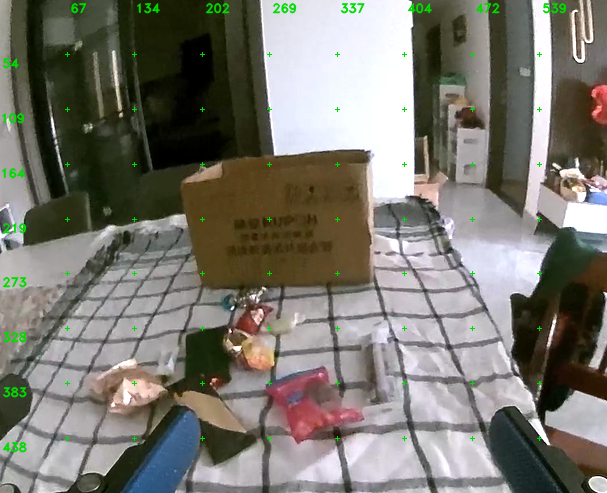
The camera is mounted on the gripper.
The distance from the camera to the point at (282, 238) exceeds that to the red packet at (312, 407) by 17.2 centimetres.
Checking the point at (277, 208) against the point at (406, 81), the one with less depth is the point at (277, 208).
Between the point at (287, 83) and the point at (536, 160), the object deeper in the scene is the point at (536, 160).
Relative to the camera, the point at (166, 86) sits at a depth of 155.6 centimetres.
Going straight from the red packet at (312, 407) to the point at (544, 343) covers 29.4 centimetres.
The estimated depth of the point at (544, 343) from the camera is 33.7 centimetres.
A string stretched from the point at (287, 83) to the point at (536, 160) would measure 189.7 centimetres.
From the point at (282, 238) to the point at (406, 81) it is 119.1 centimetres.
